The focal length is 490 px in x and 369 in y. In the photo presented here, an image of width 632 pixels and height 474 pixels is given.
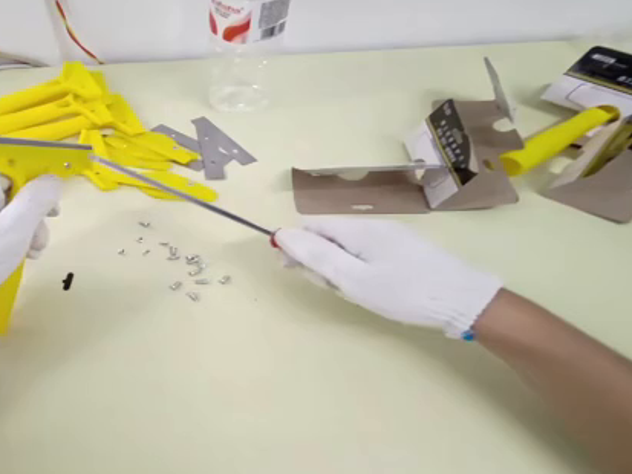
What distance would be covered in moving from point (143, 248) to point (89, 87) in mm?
259

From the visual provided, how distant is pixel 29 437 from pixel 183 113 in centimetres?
43.5

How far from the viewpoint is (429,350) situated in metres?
0.388

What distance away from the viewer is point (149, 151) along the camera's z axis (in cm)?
46.4

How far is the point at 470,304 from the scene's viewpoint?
0.319 metres

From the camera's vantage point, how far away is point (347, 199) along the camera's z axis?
478 millimetres

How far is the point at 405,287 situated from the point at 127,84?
1.510 feet

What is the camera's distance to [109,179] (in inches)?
17.06

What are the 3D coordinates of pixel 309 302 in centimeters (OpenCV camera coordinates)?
(-0.7, 6.6, 39.5)

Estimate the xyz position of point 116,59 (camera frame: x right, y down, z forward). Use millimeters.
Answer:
(-231, -286, 544)

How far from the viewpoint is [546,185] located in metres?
0.534

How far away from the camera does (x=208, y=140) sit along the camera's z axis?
49.7 cm

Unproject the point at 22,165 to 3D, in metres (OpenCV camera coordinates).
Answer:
(-0.190, -0.065, 0.285)

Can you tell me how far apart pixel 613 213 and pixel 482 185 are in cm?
11.7

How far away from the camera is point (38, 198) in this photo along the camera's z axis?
281mm

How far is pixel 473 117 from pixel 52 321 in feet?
1.631

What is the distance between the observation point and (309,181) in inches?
19.10
